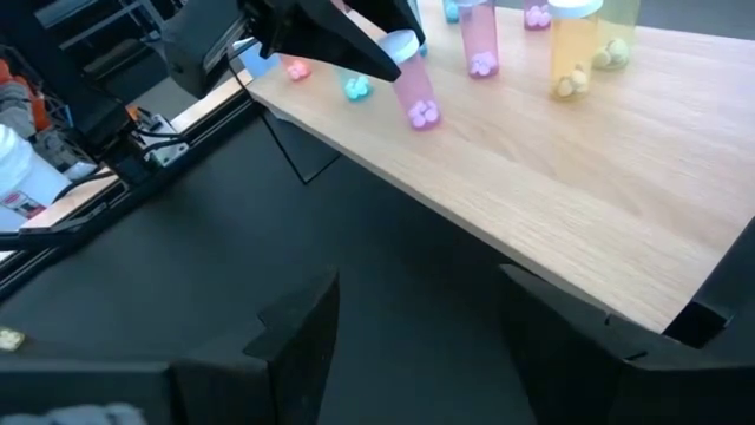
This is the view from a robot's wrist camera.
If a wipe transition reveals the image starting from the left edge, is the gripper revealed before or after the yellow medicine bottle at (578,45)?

Before.

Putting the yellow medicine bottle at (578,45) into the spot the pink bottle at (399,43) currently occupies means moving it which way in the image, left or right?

Left.

